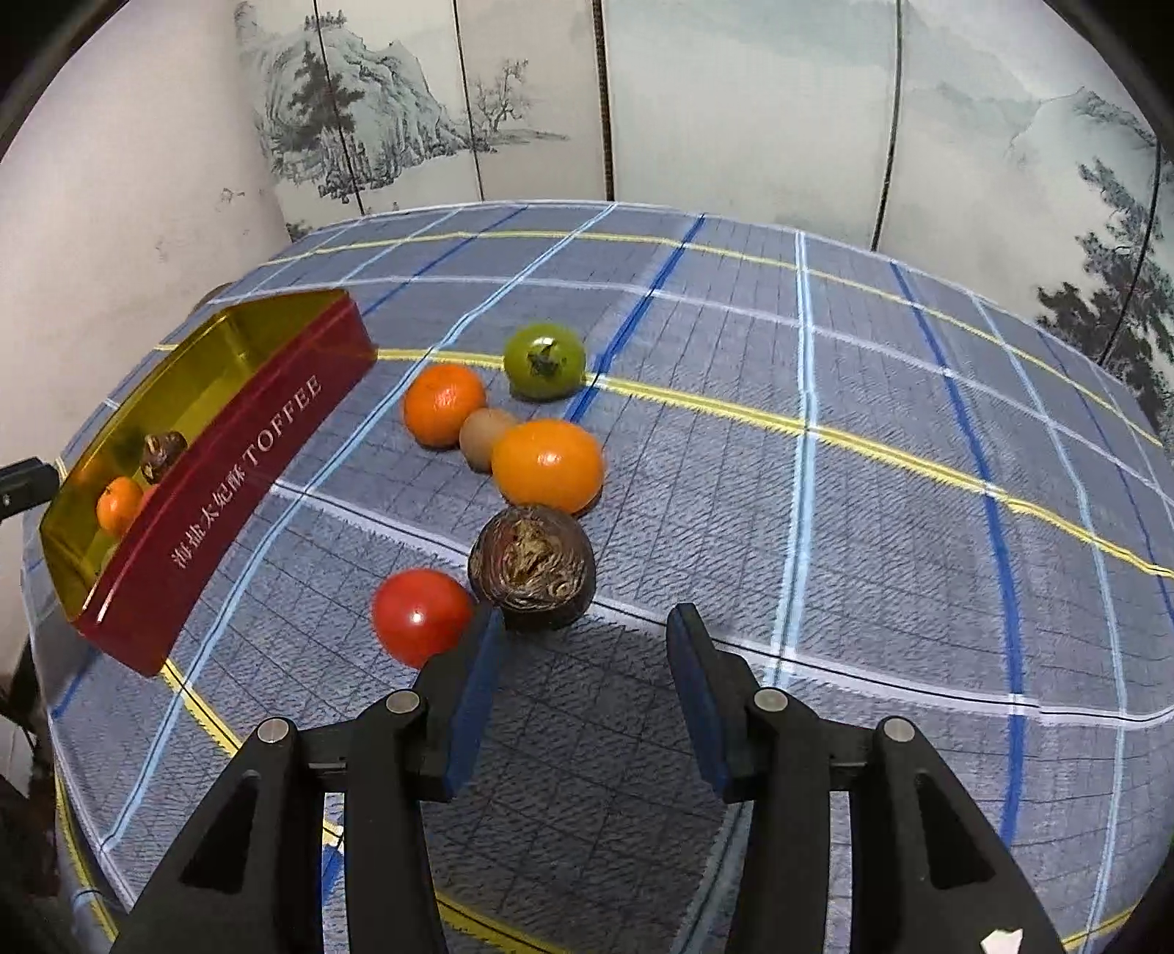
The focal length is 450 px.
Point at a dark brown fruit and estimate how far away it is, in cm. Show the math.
Pixel: (532, 561)
Opposite edges: (468, 571), (594, 564)
Size in the image = √((594 - 468)² + (571 - 564)²) = 126 px
Actual size ≈ 3.8 cm
Distance = focal length · actual size / size in the image = 450 · 3.8 / 126 = 13.6 cm
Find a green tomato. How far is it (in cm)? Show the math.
Pixel: (544, 356)
Opposite edges: (504, 361), (585, 361)
Size in the image = 585 - 504 = 81 px
Actual size ≈ 3.6 cm
Distance = focal length · actual size / size in the image = 450 · 3.6 / 81 = 20.0 cm
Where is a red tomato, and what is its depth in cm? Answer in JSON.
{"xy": [422, 610], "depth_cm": 11.8}
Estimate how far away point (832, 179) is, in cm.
52.2
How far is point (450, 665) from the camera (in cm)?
8.7
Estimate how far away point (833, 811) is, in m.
0.09
